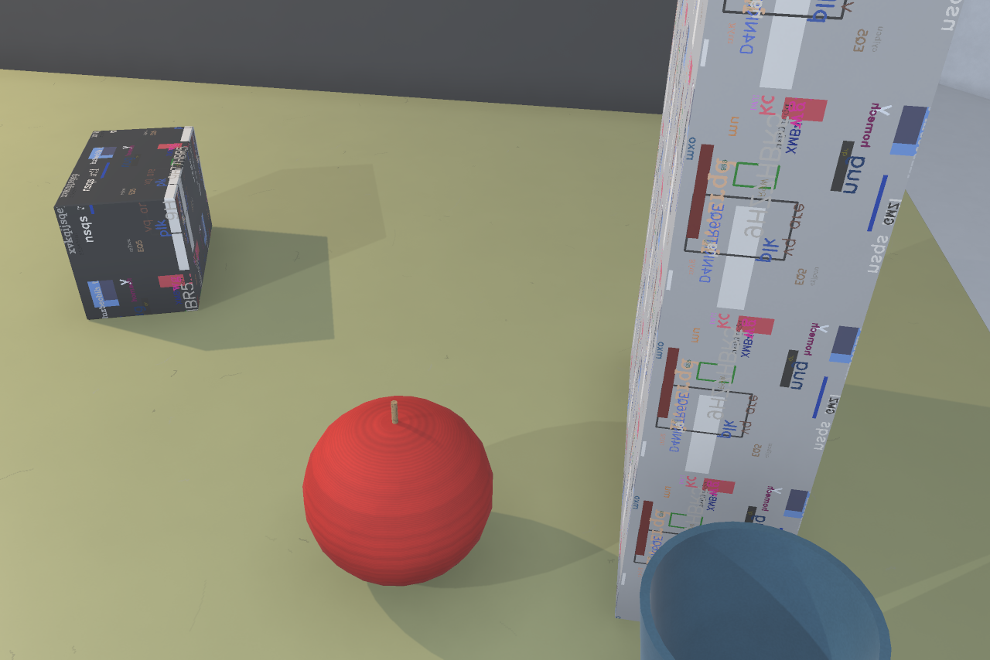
**Taking the box at [137, 222] as the reference, how far behind it is the point at [181, 101] in depth in centimetres?**
36.1

**How much farther off is the point at [493, 522] than the point at [796, 39] in centimetres?**
18.1

**Depth reading at the point at [252, 460] in centimetres?**
43.2

**How far from the box at [137, 222] is the point at [252, 460] in centimetres?**
17.3

**What's the straight distance from the point at [493, 522] over to the point at [796, 39] in centimetres?**
25.7

**Is the point at [214, 250] nearer to the camera than the point at [127, 265], or the other way round?**
point at [127, 265]

**depth from camera for the point at [74, 199]
Report lengths in centimetres.**
49.8

